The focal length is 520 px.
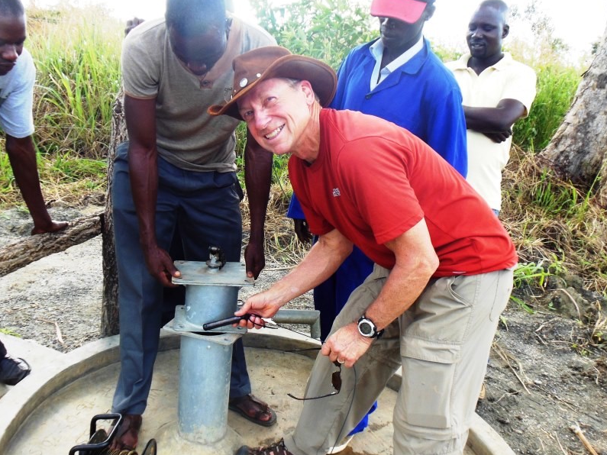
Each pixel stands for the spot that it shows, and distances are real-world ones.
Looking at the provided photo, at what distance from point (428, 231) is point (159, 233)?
1306 millimetres

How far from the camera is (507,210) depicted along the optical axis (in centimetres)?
548

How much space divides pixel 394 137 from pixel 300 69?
39 cm

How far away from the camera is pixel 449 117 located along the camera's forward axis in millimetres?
2239

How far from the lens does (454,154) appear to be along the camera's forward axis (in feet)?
7.40

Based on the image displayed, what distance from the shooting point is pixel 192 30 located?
1.97 meters

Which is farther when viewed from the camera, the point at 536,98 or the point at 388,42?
the point at 536,98

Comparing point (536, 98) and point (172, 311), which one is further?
point (536, 98)

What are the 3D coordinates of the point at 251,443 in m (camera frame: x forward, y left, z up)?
(2.58, 0.26, -1.07)

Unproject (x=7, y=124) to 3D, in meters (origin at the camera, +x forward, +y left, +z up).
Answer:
(2.48, 1.41, 0.49)

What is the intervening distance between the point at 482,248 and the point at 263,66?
3.19ft

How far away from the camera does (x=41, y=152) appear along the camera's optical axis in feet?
19.6

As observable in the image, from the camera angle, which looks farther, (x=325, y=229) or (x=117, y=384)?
(x=117, y=384)

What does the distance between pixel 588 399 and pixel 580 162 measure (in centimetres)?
303

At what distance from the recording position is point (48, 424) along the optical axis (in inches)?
98.6

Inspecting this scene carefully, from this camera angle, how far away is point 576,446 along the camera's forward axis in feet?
9.41

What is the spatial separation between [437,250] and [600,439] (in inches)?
78.0

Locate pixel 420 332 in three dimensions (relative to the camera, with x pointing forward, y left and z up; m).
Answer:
(1.87, -0.41, -0.37)

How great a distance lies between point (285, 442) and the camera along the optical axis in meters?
2.37

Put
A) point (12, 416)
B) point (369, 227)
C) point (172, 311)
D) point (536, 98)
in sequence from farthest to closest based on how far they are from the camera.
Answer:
point (536, 98), point (172, 311), point (12, 416), point (369, 227)

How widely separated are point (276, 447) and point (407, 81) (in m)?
1.75

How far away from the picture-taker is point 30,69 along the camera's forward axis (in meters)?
2.51

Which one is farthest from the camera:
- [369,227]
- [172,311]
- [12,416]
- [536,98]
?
[536,98]
